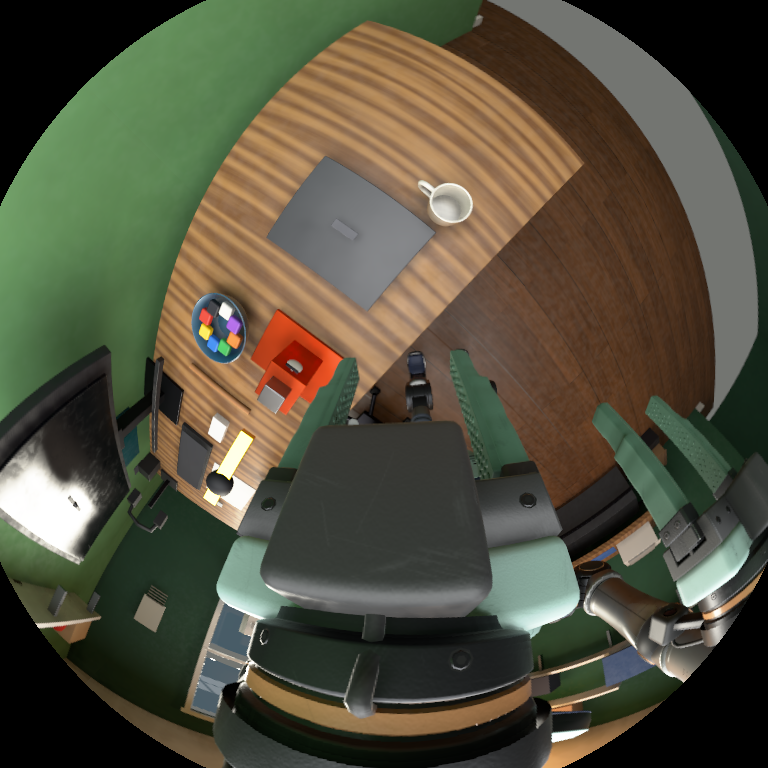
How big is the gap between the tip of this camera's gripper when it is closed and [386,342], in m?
0.442

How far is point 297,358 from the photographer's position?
0.546 metres

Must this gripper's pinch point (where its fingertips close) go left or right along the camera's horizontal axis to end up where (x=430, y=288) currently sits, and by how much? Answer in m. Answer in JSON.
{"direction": "right", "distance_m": 0.090}

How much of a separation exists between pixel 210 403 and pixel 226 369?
0.182 metres

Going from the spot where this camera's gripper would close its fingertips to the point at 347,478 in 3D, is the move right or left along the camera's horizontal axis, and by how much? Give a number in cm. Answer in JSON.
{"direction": "left", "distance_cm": 1.9}

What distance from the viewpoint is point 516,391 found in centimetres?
149.1

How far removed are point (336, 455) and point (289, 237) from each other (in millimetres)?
578

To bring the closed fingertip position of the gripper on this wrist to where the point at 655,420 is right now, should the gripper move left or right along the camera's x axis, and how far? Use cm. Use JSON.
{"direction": "right", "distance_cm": 21.0}

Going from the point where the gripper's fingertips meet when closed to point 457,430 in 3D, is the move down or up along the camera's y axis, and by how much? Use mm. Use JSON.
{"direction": "down", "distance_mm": 21}

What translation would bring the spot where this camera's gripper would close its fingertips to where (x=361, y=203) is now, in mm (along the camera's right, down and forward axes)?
(-59, -358, 264)

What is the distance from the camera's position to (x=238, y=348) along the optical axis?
0.607m

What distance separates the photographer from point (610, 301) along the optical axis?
3.686 feet

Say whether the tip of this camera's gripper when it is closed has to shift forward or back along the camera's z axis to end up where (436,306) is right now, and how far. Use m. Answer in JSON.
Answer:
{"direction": "forward", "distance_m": 0.382}

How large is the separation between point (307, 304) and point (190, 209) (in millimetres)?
669

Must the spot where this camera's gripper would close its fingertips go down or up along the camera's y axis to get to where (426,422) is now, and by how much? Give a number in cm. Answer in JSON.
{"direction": "down", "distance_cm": 2.0}

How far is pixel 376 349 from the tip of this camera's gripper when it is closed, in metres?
0.450

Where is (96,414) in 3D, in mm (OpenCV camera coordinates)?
(-698, 74, 328)

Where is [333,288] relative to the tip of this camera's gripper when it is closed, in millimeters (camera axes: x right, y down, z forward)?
(-128, -205, 378)

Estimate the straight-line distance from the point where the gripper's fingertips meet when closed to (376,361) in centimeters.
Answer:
46.2

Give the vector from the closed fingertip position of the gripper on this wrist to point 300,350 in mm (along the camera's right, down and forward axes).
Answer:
(-210, -66, 408)
